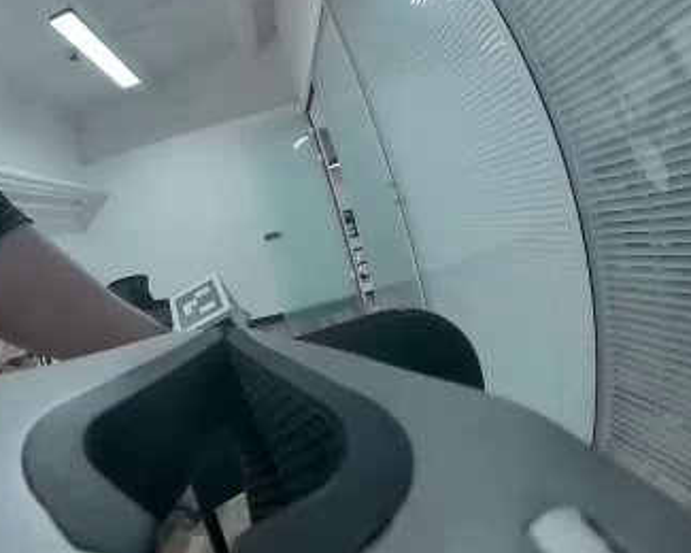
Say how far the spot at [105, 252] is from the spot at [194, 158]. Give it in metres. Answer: about 1.77 metres
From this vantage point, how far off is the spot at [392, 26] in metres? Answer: about 1.10 metres
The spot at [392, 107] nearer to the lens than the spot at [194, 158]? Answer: yes
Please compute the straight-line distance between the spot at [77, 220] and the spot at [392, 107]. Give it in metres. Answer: about 4.09 metres
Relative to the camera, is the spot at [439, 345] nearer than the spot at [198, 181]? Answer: yes
